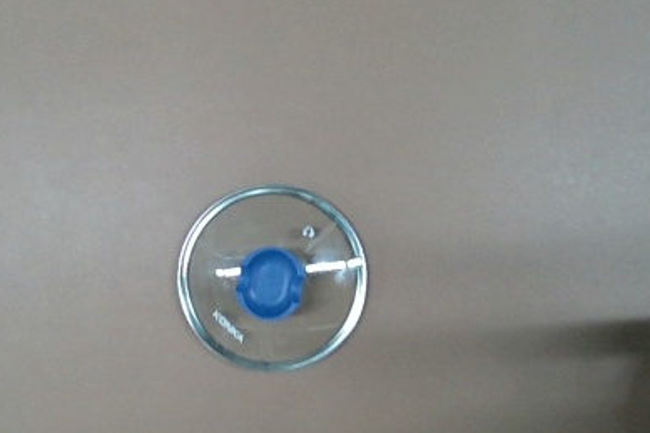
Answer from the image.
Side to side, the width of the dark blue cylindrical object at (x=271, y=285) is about 5.1 cm.
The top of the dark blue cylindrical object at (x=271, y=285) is 6.0 cm above the work surface.
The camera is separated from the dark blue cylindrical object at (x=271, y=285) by 53.7 cm.
